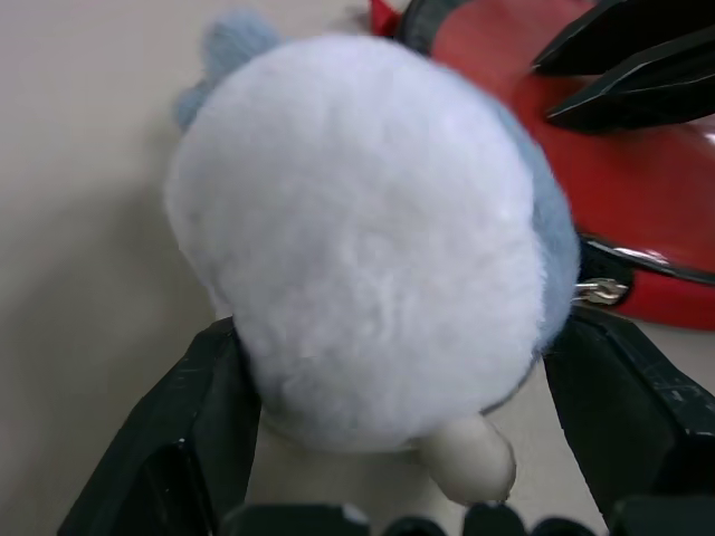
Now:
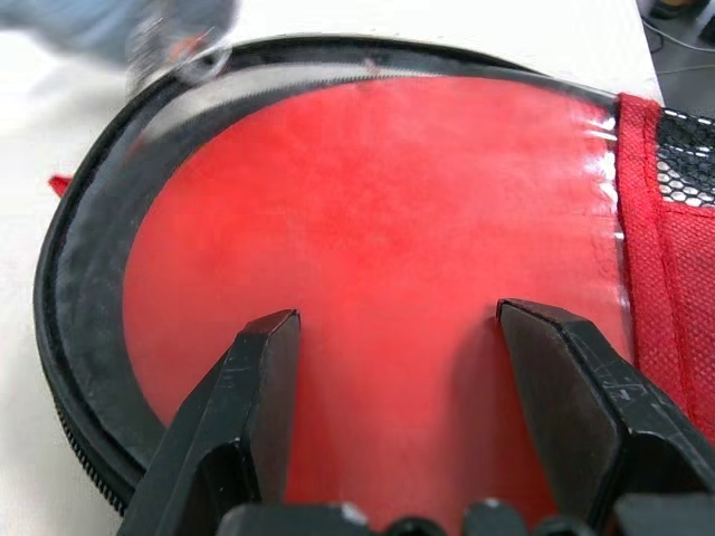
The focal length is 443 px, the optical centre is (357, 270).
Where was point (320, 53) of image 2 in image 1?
out of view
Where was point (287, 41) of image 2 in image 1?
out of view
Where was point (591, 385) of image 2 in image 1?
on the gripper
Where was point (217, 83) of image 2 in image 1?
out of view
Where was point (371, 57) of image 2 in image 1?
out of view
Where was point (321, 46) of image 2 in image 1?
out of view
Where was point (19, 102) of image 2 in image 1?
out of view
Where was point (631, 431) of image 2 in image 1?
on the gripper
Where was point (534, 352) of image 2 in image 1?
on the gripper
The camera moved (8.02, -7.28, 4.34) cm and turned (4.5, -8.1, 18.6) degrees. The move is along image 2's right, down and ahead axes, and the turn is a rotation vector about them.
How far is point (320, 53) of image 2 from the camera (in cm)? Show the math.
Same point in image 1: out of view, so can't triangulate
Estimated depth ~ 17.0 cm
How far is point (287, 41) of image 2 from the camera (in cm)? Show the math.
Same point in image 1: out of view, so can't triangulate
Estimated depth ~ 16.8 cm
